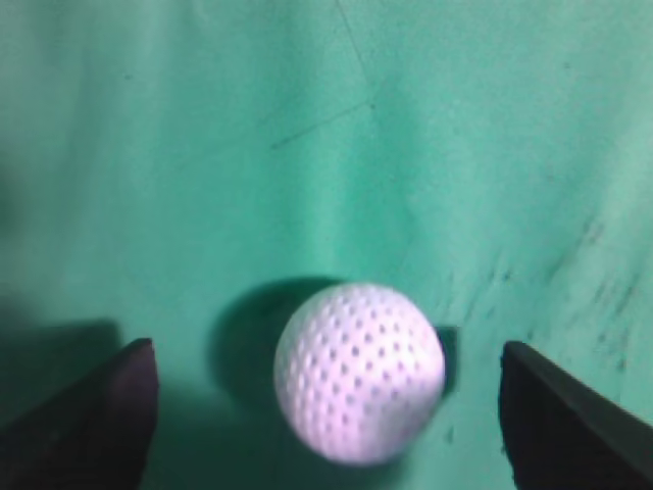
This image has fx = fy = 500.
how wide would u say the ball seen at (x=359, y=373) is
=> About 1.5 inches
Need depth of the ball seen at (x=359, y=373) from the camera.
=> About 4.3 inches
